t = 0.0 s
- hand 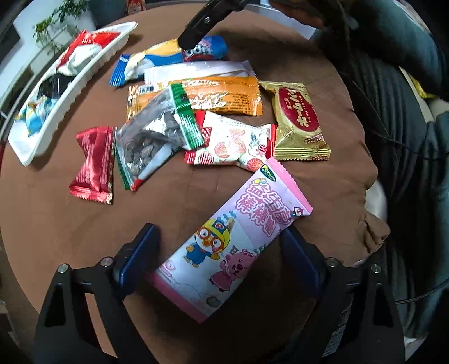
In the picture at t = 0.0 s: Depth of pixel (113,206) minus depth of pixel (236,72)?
Around -2.4 centimetres.
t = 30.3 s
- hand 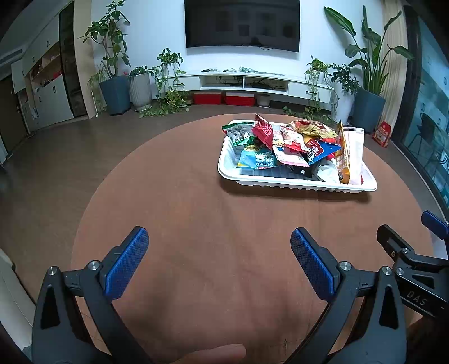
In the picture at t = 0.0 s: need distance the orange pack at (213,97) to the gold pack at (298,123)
Around 8.3 centimetres.
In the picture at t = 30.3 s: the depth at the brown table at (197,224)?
Around 21.4 centimetres.
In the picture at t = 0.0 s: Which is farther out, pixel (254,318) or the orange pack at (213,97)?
The orange pack at (213,97).
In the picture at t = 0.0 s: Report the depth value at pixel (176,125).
Around 12.9 centimetres.
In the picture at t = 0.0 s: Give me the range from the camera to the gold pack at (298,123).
Around 14.2 centimetres.
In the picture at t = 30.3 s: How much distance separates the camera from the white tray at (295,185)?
Around 23.6 centimetres.
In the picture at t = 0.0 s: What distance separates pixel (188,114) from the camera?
Around 13.1 centimetres.
